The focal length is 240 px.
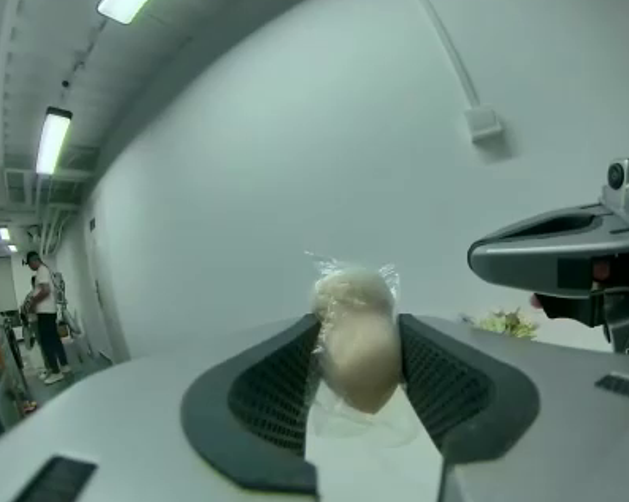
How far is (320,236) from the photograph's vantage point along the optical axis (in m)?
0.828

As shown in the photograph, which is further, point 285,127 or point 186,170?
point 186,170

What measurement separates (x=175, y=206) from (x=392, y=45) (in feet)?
4.443

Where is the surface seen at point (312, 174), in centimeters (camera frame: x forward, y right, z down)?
(80.6, -1.0, -26.4)

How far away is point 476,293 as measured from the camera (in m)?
0.598

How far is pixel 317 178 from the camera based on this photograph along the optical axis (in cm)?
80.0

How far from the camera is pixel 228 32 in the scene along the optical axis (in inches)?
37.36

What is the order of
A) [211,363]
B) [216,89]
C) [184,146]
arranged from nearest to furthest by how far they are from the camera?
[216,89] → [184,146] → [211,363]

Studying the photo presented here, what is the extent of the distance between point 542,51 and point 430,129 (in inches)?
17.86

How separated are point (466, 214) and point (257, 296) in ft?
2.819

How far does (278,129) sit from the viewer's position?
0.856 metres

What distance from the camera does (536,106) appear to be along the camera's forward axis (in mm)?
406

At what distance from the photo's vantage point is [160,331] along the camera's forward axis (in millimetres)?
1647

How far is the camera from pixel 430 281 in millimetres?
662

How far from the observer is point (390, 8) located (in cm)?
54.2

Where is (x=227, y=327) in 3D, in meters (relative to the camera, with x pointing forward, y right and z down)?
(1.187, -0.432, 0.382)

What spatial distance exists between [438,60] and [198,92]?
1.228 meters

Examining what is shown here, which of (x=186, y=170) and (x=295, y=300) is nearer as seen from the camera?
(x=295, y=300)

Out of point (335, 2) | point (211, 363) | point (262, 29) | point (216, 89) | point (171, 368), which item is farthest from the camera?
point (171, 368)

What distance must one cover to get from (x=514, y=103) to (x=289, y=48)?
88.5cm

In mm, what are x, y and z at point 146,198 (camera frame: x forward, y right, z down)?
(1508, -1180, -314)

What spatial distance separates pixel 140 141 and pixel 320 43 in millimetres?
1589

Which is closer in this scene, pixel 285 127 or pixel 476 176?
pixel 476 176
